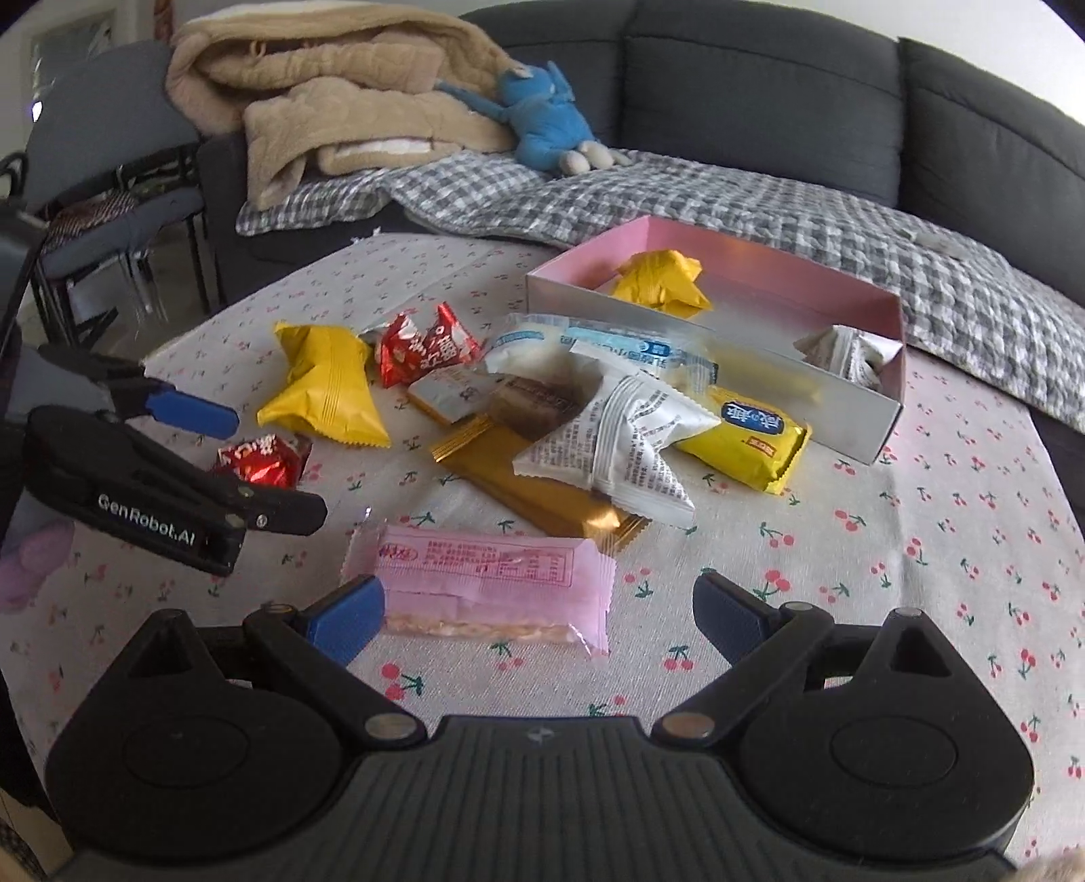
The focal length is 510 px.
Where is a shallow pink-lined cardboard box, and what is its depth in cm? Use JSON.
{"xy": [770, 298], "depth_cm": 40.4}
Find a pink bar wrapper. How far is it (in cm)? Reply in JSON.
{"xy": [544, 589], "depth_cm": 16.3}
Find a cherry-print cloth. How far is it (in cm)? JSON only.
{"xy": [958, 525], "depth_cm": 21.1}
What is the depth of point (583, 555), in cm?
17.6
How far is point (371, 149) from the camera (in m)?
0.687
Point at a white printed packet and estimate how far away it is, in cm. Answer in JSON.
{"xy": [608, 451], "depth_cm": 20.1}
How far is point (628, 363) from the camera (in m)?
0.239
